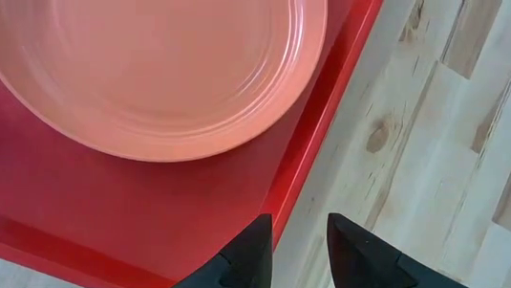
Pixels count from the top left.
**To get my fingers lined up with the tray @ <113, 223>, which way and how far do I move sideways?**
About 14.3 cm to the left, I think.

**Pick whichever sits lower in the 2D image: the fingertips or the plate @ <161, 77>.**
The fingertips are lower in the 2D image.

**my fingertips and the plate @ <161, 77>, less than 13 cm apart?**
No

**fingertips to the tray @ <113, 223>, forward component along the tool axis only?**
Estimated 12.4 cm.

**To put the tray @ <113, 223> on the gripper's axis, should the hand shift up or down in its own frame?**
In the gripper frame, the vertical direction toward the tray @ <113, 223> is down.

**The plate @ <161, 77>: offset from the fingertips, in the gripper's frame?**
The gripper should go 10.5 cm to the left, 4.4 cm up and 17.2 cm forward.

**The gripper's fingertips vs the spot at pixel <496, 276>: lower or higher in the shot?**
The gripper's fingertips are higher in the shot.

